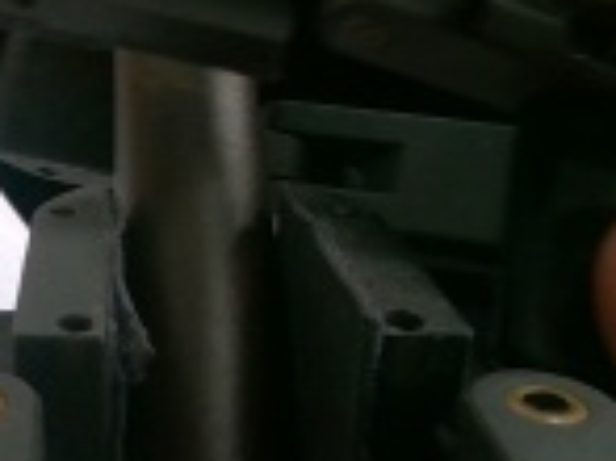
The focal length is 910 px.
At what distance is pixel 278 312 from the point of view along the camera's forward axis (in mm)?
96

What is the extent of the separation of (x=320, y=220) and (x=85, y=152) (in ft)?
0.172

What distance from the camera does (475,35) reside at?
8.2 centimetres

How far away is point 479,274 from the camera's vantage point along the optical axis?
0.122m

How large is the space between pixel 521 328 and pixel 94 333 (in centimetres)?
5.3

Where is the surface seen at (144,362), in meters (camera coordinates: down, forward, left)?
(0.013, 0.087, 0.016)

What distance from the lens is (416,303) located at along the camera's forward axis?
3.22 inches

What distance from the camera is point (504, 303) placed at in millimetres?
110

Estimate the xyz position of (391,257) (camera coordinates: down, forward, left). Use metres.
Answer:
(0.003, 0.089, -0.007)

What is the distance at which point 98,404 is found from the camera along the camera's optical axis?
0.244 ft

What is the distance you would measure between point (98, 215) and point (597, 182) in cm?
5.3

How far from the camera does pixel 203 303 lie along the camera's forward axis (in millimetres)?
92

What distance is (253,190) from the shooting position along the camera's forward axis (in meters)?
0.102

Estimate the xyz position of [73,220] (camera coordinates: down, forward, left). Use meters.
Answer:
(-0.001, 0.095, 0.025)

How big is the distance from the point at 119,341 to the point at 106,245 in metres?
0.011

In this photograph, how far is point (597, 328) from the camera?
0.108 meters

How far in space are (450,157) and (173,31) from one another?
59mm
